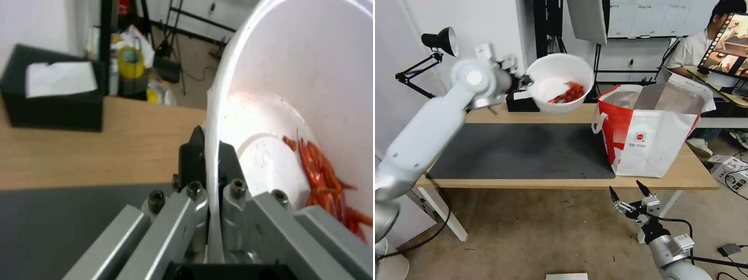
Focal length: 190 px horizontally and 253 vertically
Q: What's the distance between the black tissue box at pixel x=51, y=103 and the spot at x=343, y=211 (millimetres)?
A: 538
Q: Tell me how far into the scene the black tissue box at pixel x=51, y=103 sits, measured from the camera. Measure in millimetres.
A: 420
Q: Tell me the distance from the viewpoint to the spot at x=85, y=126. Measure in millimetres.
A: 490
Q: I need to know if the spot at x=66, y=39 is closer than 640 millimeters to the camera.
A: yes
